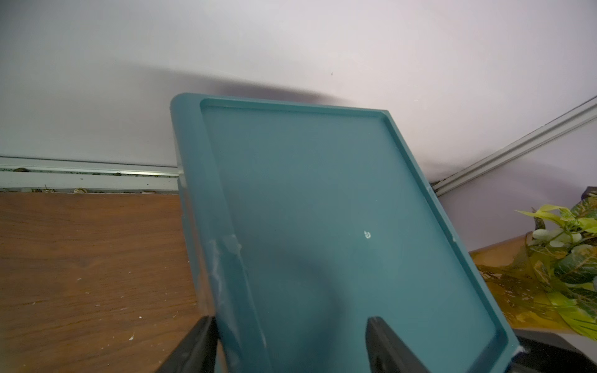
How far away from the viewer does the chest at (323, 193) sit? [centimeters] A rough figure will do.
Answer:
14 centimeters.
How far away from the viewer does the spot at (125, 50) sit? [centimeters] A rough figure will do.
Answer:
18 centimeters.
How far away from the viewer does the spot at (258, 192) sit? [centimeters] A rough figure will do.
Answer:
12 centimeters.
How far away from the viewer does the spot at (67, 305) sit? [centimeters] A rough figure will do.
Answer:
22 centimeters.
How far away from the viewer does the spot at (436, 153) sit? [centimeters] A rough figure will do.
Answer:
47 centimeters.
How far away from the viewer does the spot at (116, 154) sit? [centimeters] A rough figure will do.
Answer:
28 centimeters.
